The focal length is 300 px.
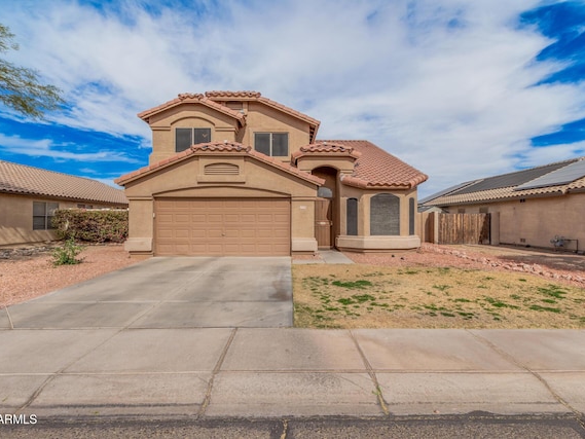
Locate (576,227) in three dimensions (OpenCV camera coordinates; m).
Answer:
(14.28, 0.40, 15.27)

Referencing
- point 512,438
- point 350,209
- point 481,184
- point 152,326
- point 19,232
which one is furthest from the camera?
point 481,184

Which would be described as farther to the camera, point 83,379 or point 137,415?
point 83,379

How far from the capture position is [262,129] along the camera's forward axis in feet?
58.4

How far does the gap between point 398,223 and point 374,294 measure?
26.0 ft

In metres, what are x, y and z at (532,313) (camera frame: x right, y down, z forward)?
(4.72, 1.84, 5.99)

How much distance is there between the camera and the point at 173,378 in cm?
364

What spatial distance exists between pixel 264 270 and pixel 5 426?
7536mm

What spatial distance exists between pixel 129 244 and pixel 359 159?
12790 millimetres

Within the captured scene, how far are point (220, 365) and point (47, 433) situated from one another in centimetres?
174

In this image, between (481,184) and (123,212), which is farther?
(481,184)

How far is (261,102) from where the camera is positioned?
17623mm

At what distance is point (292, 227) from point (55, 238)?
17620 mm

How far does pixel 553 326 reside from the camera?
5.29 m

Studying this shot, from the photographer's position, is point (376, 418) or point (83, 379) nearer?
point (376, 418)

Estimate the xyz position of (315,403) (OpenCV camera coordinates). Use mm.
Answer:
(239, 1944, 3214)

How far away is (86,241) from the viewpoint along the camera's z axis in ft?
62.4

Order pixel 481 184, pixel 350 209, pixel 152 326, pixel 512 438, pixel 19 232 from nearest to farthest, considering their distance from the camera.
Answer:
pixel 512 438
pixel 152 326
pixel 350 209
pixel 19 232
pixel 481 184

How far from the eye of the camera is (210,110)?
16550 millimetres

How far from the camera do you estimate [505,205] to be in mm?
19805

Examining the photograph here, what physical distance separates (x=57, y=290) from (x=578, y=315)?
11.7 metres

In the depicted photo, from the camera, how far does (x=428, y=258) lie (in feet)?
43.6

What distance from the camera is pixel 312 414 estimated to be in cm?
306
